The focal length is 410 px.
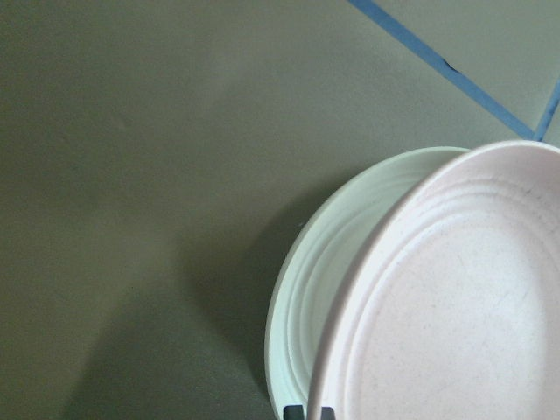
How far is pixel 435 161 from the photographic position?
0.233 m

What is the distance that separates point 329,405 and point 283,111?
0.479 ft

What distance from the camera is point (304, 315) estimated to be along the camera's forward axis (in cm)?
22.5

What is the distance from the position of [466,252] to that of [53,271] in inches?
7.94

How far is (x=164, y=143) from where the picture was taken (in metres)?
0.204

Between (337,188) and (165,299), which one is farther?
(337,188)

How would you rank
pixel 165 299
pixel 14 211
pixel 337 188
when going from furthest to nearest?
pixel 337 188
pixel 165 299
pixel 14 211

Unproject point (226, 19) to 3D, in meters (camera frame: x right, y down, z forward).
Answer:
(-0.028, -0.099, 0.208)

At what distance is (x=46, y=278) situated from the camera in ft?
0.629

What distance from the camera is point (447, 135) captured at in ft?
0.844

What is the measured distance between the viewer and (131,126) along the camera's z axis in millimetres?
198

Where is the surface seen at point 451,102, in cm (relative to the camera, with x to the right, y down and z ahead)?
(10.8, -6.9, 25.7)

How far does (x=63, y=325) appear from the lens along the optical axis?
19.6 centimetres

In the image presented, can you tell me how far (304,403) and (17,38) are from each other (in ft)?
0.753

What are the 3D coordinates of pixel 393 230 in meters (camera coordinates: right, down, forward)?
(0.050, 0.008, 0.182)

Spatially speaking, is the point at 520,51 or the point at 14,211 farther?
the point at 520,51

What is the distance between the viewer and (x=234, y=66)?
0.694 ft

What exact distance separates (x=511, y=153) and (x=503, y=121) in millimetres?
102

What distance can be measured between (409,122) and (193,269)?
0.505ft

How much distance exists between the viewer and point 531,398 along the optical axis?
0.710 ft

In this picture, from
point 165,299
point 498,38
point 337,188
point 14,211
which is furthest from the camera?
point 498,38

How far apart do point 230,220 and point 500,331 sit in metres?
0.152

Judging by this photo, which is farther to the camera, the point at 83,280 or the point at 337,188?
the point at 337,188
